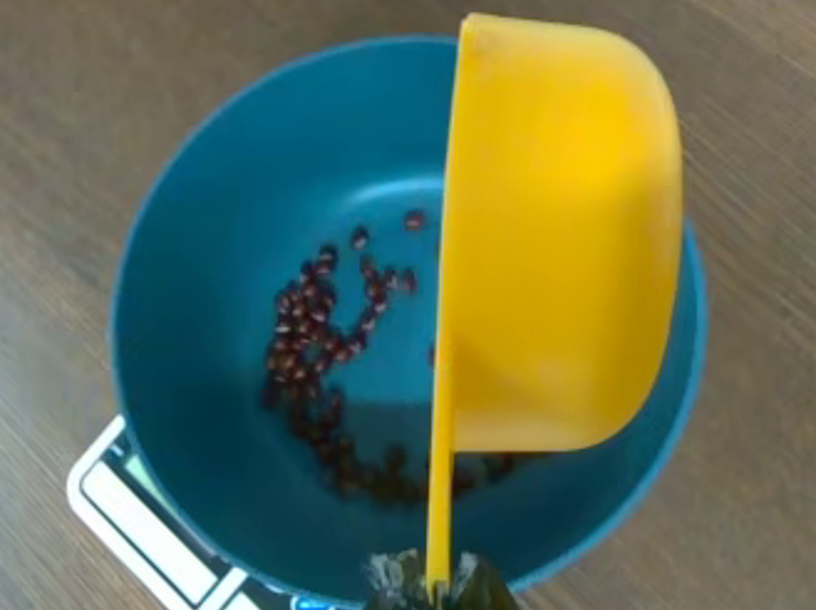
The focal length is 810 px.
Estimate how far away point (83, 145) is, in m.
0.364
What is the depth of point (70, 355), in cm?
33.5
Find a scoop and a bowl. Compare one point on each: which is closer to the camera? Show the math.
Scoop: at (561, 184), depth: about 10.6 cm
Bowl: at (306, 164), depth: about 28.1 cm
Depths: 10.6 < 28.1
Answer: scoop
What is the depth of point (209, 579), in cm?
29.0
